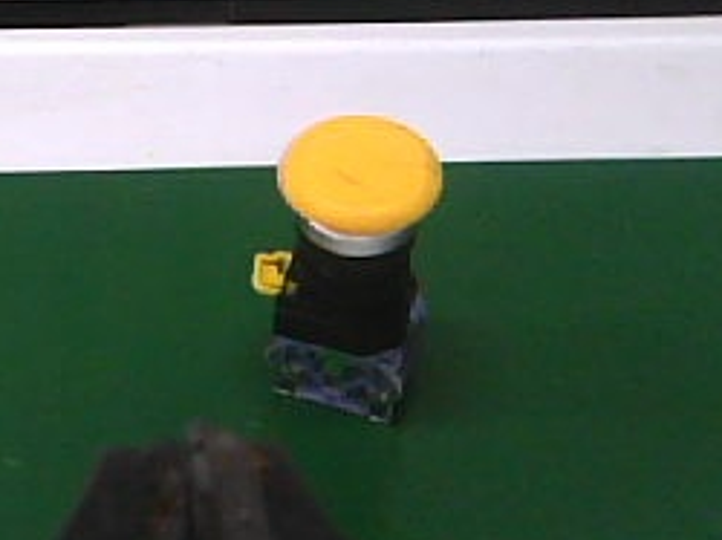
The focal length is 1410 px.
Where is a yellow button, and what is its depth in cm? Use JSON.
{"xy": [359, 174], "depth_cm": 33.2}
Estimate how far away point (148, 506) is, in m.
0.10
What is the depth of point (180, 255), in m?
0.41
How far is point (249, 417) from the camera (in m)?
0.37
